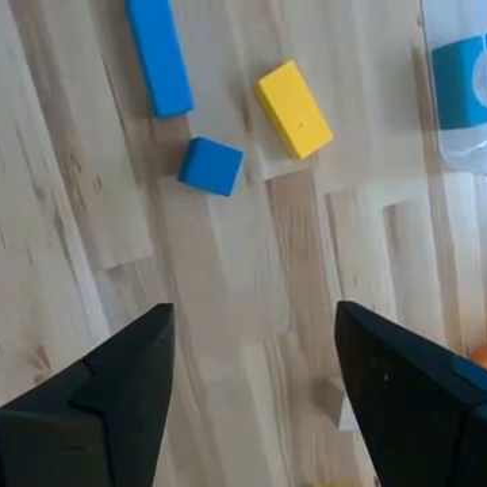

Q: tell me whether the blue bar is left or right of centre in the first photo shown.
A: left
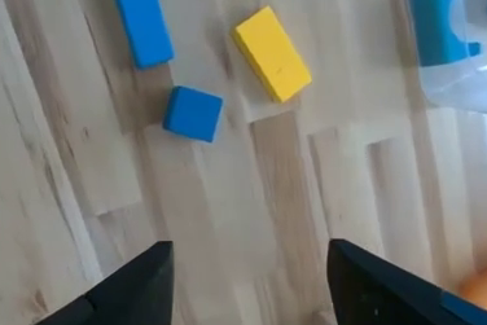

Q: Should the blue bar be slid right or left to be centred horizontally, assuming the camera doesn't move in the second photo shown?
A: right
